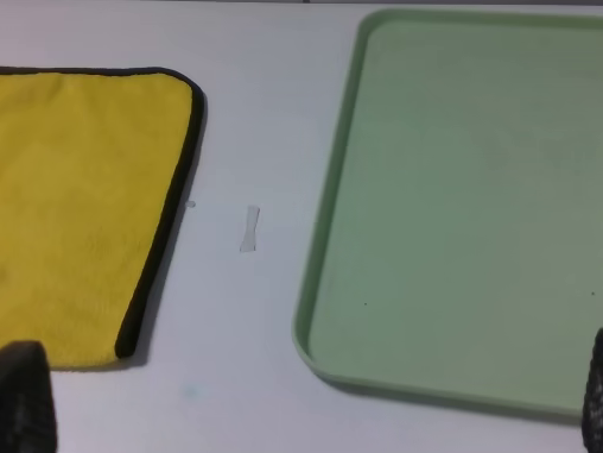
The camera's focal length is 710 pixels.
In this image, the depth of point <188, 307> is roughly 45.4 cm.
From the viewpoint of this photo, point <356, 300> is 44.9 cm away.
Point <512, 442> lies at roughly 38.7 cm from the camera.
